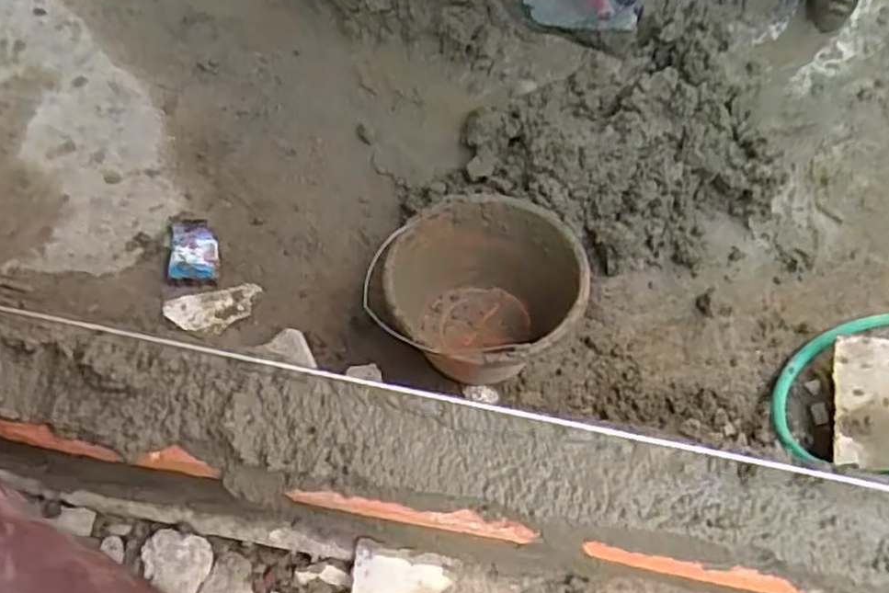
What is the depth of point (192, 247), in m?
1.022
